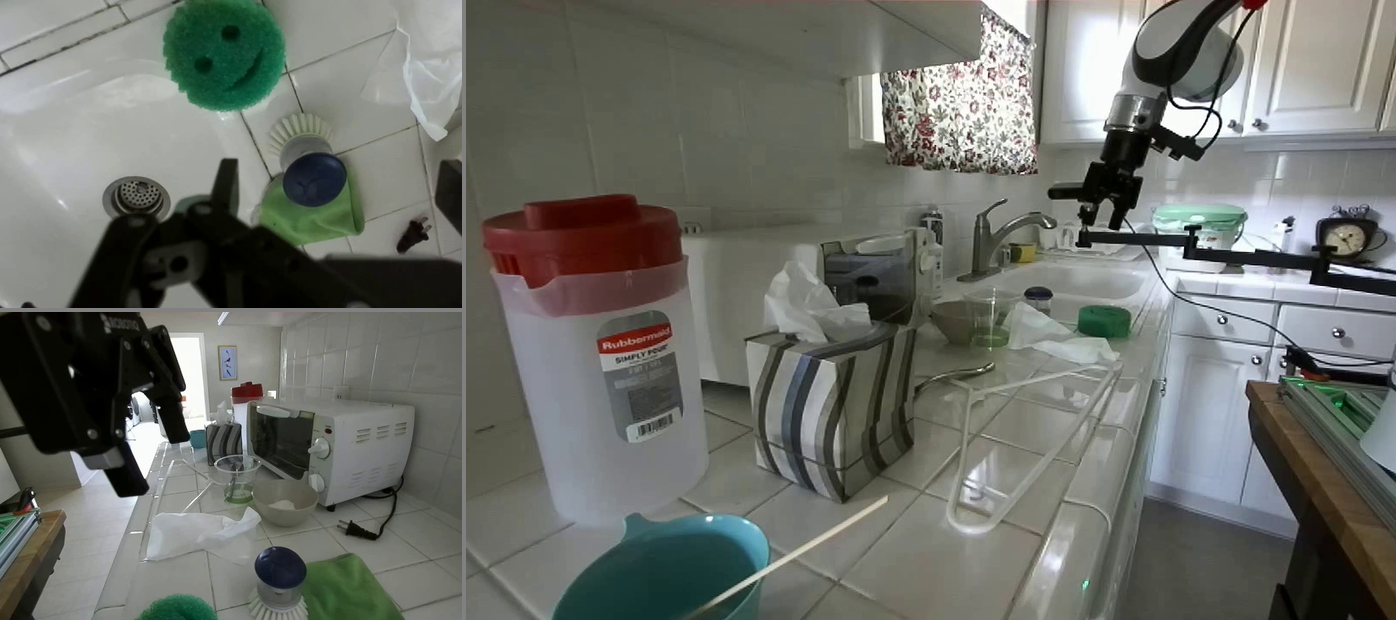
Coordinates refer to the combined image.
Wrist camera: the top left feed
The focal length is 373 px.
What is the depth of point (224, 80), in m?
0.308
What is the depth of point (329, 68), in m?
0.356
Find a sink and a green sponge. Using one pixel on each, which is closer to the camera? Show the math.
Sink: pixel (69, 160), depth ≈ 59.1 cm
Green sponge: pixel (227, 53), depth ≈ 29.8 cm
Depths: 29.8 < 59.1
Answer: green sponge
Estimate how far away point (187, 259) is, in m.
0.114
